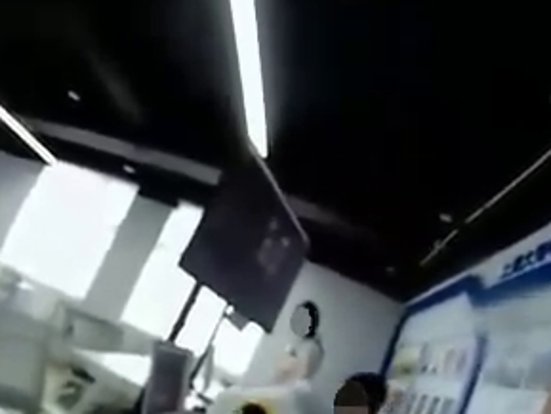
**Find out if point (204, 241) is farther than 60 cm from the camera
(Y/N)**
Y.

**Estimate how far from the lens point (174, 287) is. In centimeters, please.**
Approx. 475.6 cm.

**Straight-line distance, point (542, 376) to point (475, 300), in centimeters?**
Approx. 138.1 cm.

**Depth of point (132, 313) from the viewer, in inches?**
Approx. 179.4 in.

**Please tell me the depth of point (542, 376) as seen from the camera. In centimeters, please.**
Approx. 149.1 cm.

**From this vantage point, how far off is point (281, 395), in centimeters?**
Approx. 23.7 cm.

